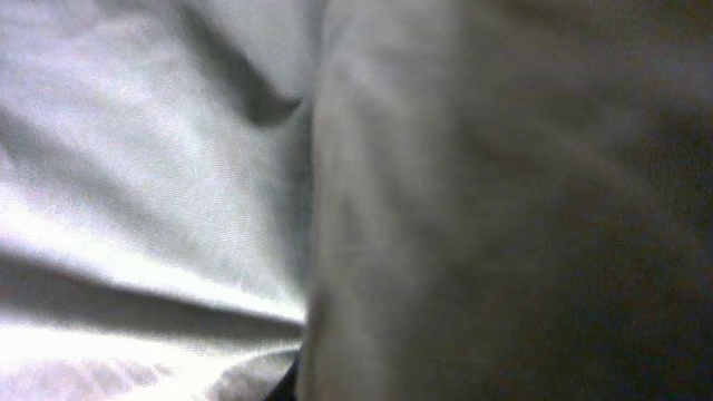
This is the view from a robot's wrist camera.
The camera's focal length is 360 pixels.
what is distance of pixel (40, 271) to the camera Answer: 0.131 metres
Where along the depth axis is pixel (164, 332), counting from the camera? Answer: 0.127 metres
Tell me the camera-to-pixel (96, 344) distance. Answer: 0.137 metres
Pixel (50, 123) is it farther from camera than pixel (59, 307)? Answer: no
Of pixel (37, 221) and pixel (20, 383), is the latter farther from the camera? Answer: yes
